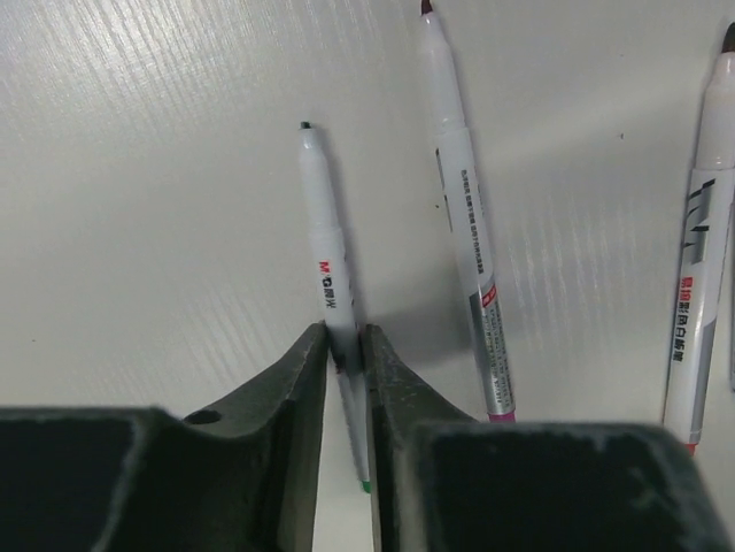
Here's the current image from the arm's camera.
1. How far does the camera sit from the surface at (64, 303)?
(1) 32.2 centimetres
(2) 14.9 centimetres
(2) 14.9 centimetres
2. Guess how far the green pen at (327, 247) is from the lens.
(1) 19.6 centimetres
(2) 9.3 centimetres
(3) 13.5 centimetres
(3) 13.5 centimetres
3. what is distance of the surface at (490, 137) to the camera
(1) 12.6 centimetres
(2) 7.4 centimetres
(1) 12.6 centimetres
4. What's the camera depth reading for the surface at (206, 201)?
(1) 26.9 centimetres
(2) 13.5 centimetres
(2) 13.5 centimetres
5. If you stretched a string from the surface at (490, 137) straight to the surface at (161, 92), how long would it be?
(1) 14.6 centimetres
(2) 9.3 centimetres
(2) 9.3 centimetres
6. What is the Euclidean distance between the green pen at (327, 247) and the surface at (593, 61)?
(1) 5.7 centimetres
(2) 8.8 centimetres
(2) 8.8 centimetres
7. What distance is the surface at (161, 92) from the camera at?
(1) 7.5 centimetres
(2) 20.4 centimetres
(3) 12.4 centimetres
(3) 12.4 centimetres
